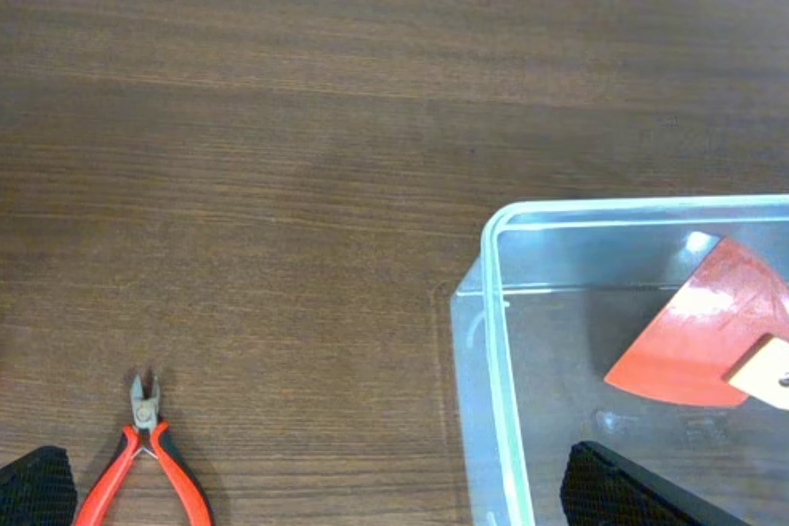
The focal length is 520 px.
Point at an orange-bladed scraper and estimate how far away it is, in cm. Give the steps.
Pixel: (730, 318)
Opposite edges: (666, 306), (786, 408)
Apparent size = sqrt((786 - 666)^2 + (408 - 306)^2) = 157 px
Actual size: about 8.6 cm
Depth = focal length * actual size / apparent size = 520 * 8.6 / 157 = 28.5 cm
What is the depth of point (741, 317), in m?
0.274
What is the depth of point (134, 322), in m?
0.310
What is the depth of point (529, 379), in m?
0.305
